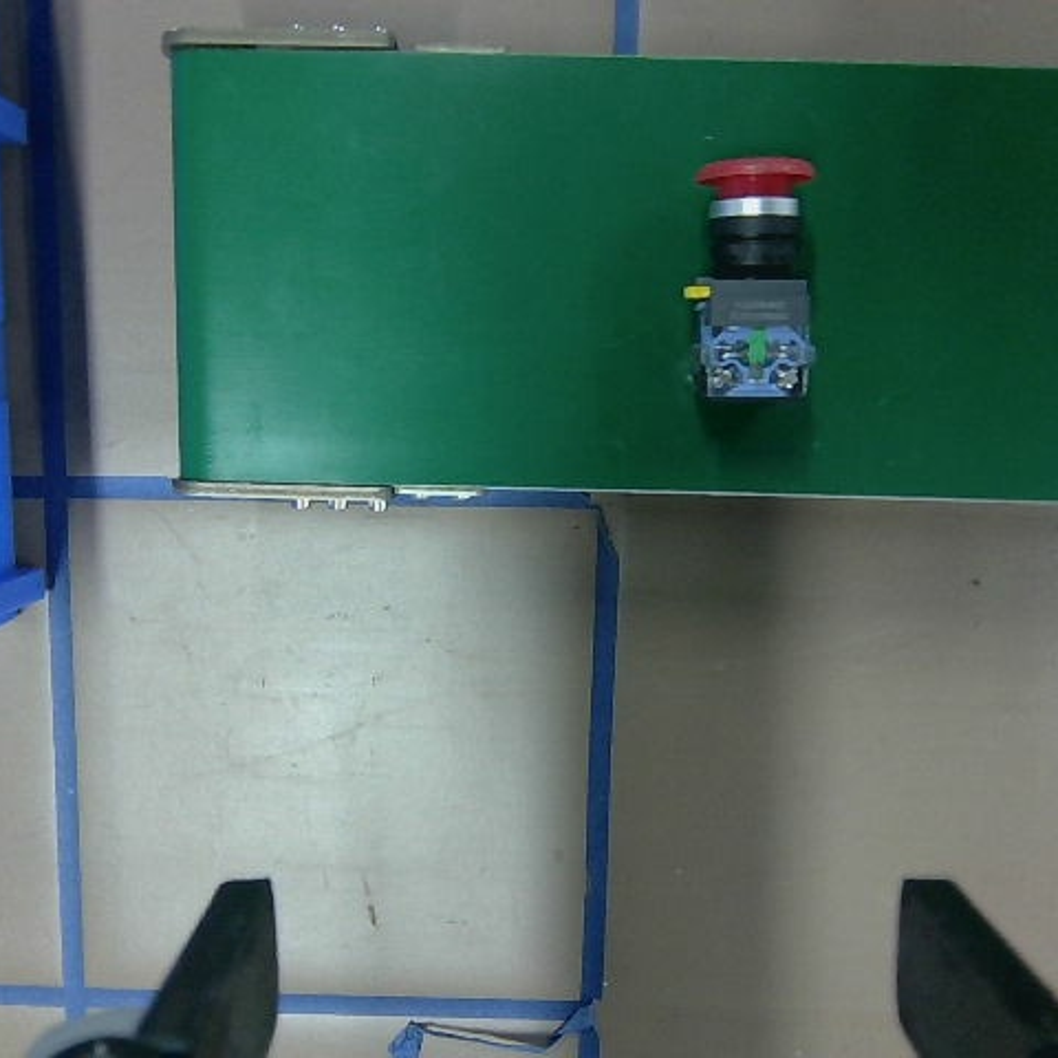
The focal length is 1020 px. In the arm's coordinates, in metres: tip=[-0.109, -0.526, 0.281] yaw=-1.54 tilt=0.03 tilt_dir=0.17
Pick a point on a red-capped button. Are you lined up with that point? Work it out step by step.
Red-capped button: pixel (739, 177)
Spot straight below the gripper: (553, 606)
Offset right in the image: about 0.064 m
Offset up in the image: about 0.160 m
Image right, in the arm's axes = (cos(yaw), sin(yaw)) = (cos(-1.54), sin(-1.54)) = (0.031, -1.000)
Image up, in the arm's axes = (-sin(yaw), cos(yaw)) = (1.000, 0.031)
Move = offset right * image right + offset up * image up = 0.064 * (0.031, -1.000) + 0.160 * (1.000, 0.031) = (0.162, -0.059) m
New position = tip + move = (-0.109, -0.526) + (0.162, -0.059) = (0.053, -0.585) m
Distance to move = sqrt(0.162^2 + (-0.059)^2) = 0.172 m
Lined up (within 0.02 m)? 0.172 >= 0.02, so no
